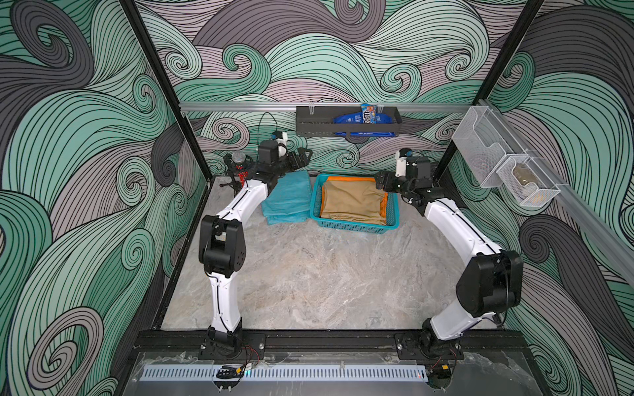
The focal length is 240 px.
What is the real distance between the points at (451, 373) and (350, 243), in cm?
49.8
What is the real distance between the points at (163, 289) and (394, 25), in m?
1.237
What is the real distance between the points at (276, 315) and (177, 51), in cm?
97.2
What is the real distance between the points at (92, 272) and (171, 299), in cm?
29.4
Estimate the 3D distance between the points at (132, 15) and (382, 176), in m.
0.923
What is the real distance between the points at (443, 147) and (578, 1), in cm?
59.4
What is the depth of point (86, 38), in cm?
60.2
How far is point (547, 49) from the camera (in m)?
0.696
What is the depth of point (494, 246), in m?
0.478
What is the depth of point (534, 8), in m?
0.718
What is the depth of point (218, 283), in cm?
57.6
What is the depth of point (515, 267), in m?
0.448
